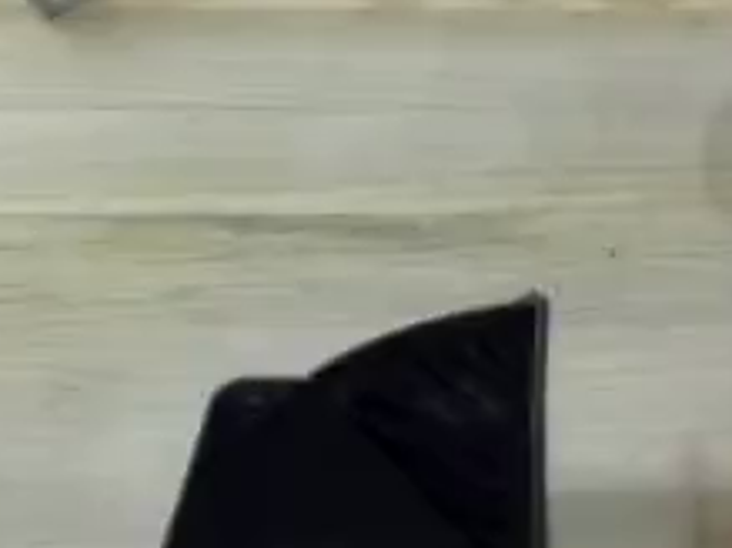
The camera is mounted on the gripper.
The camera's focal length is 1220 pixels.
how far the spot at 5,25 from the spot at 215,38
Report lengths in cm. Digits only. 10.8
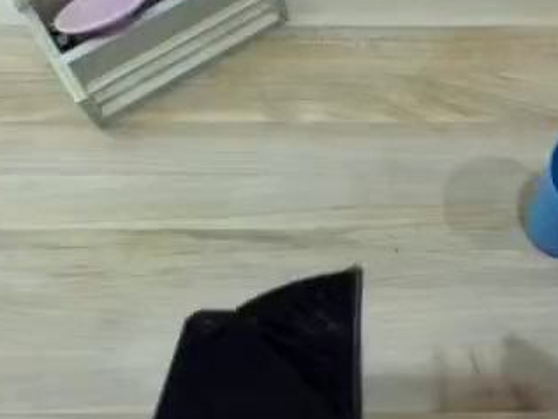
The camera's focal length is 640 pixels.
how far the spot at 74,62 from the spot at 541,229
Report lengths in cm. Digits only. 40.4
